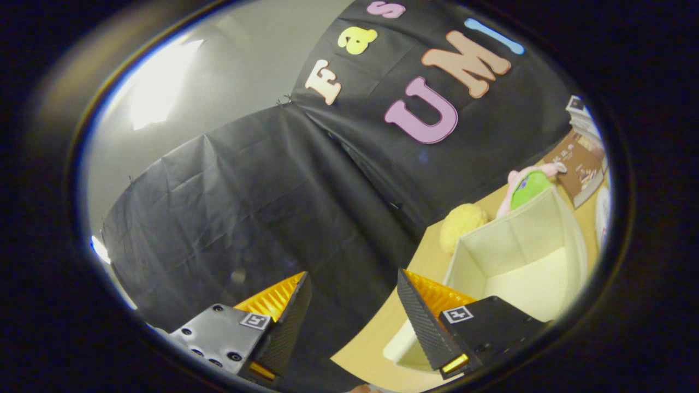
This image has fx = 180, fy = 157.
Pick the farther one: the spot at (382, 262) or the spot at (381, 186). -> spot at (381, 186)
What's the distance between the spot at (378, 147) and the spot at (224, 296), in mm? Just the number. -> 1152
Say which is more distant from the camera: the spot at (459, 216) or the spot at (238, 237). -> spot at (238, 237)
Depth to the spot at (378, 147), please. I need it in mm. Just the number. -> 951
